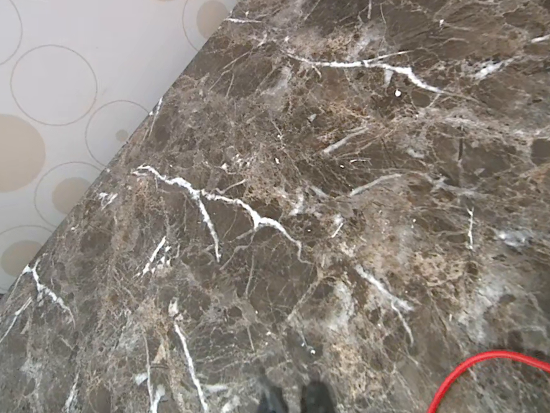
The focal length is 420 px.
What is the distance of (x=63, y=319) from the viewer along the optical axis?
478mm

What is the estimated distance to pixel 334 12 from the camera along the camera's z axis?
43.8 cm

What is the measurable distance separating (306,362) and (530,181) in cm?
17.3

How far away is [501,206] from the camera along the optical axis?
24.4cm

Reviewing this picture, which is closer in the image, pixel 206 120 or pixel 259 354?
pixel 259 354

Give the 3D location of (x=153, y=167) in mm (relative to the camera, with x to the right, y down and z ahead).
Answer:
(-145, -46, 514)

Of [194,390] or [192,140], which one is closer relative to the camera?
[194,390]

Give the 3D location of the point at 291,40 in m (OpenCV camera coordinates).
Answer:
(0.020, -0.178, 0.462)

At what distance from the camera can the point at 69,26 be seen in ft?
1.840

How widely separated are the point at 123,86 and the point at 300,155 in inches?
15.12

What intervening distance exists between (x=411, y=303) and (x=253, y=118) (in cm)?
25.6

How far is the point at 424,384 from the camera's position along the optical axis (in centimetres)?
23.0

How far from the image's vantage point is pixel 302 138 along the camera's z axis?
0.376 meters

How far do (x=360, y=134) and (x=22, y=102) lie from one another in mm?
478

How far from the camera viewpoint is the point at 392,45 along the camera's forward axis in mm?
361

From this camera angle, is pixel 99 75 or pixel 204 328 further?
pixel 99 75

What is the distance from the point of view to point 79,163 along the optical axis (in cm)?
64.4

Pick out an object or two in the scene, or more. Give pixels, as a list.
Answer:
- red cord [441,392]
